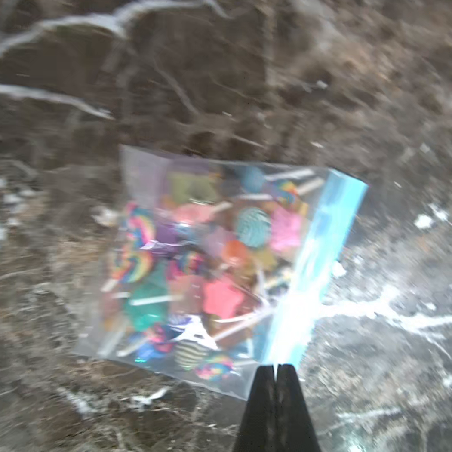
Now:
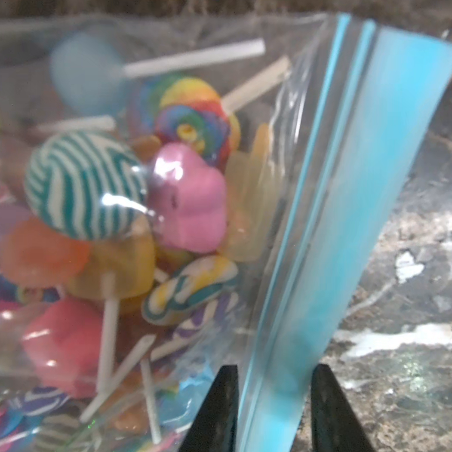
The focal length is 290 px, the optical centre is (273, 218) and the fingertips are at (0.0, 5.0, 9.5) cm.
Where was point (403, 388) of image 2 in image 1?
[334, 341]
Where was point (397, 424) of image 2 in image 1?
[330, 367]
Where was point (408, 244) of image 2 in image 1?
[339, 258]
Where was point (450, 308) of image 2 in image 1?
[357, 294]
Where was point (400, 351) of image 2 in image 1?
[334, 318]
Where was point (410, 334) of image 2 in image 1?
[338, 307]
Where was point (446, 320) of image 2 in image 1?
[355, 301]
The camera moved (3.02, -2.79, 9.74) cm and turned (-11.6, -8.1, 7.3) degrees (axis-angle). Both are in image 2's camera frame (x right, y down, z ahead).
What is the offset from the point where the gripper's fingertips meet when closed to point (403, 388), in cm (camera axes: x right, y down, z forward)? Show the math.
Same point in image 1: (334, 341)
Lens distortion: small
Without the rotation = (334, 341) rotated by (11.6, 8.1, -7.3) degrees = (385, 269)
Shift in y = 269 - 388 = -119 px
Pixels from centre = 269 - 218 = 51 px
Depth = (focal length * move down - pixels from centre * move ahead) / shift = (290 * (-2.79) - 51 * 9.74) / (-119) = (-809.1 - 496.74) / (-119) = -1305.84 / (-119) = 11.0 cm
Right of the camera: about 5.0 cm
Down from the camera: about 6.1 cm
From the fingertips = (right, down, depth) - fingertips = (5.0, 6.1, 11.0) - (0.0, 5.0, 9.5) = (5.0, 1.1, 1.5) cm
Between the fingers? maybe
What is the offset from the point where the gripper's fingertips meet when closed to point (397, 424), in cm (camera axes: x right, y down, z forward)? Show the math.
Same point in image 1: (330, 367)
Lens distortion: small
Without the rotation = (330, 367) rotated by (11.6, 8.1, -7.3) degrees = (382, 293)
Shift in y = 293 - 424 = -131 px
Pixels from centre = 293 - 218 = 75 px
Depth = (focal length * move down - pixels from centre * move ahead) / shift = (290 * (-2.79) - 75 * 9.74) / (-131) = (-809.1 - 730.5) / (-131) = -1539.6 / (-131) = 11.8 cm
Right of the camera: about 5.1 cm
Down from the camera: about 7.9 cm
From the fingertips = (right, down, depth) - fingertips = (5.1, 7.9, 11.8) - (0.0, 5.0, 9.5) = (5.1, 2.9, 2.3) cm
Between the fingers? no
